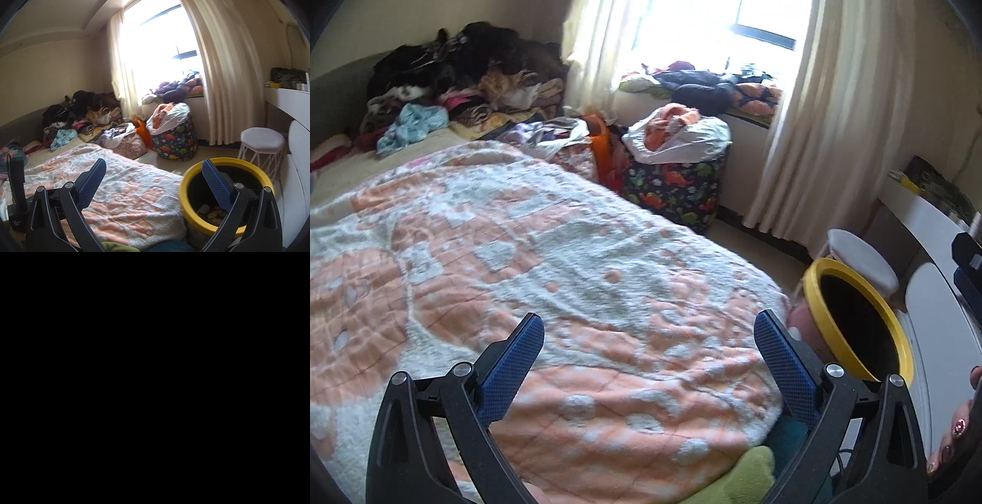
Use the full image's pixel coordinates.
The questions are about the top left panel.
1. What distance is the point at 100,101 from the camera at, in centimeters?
It's 170.7 cm away.
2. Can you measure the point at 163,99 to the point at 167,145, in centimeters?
My estimate is 68.6 cm.
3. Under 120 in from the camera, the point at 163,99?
Yes.
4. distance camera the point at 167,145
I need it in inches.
The depth is 49.0 in.
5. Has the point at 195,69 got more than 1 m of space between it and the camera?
Yes.
